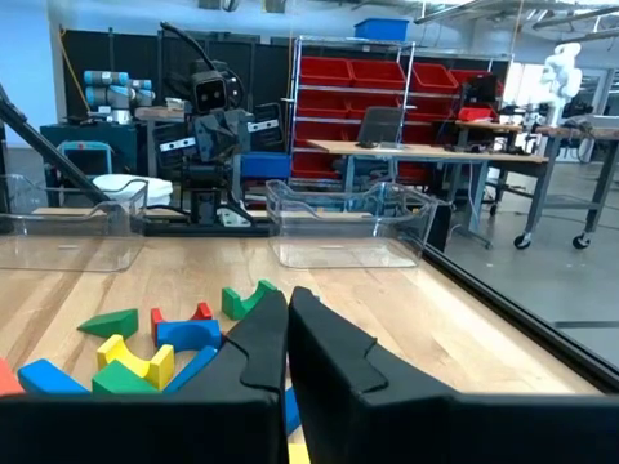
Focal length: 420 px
sideways and vertical correction to aim the gripper at the long blue block at x=186, y=334? Use m. Roughly is fine.
0.07 metres left, 0.18 metres down.
What's the forward offset of the green block at x=103, y=326 from the fingertips along the tool axis? Use m. Roughly is fine.
Approx. 0.27 metres.
How much lateral travel brings the tool tip in line with the green block at x=103, y=326? Use m. Roughly is fine.
0.16 metres left.
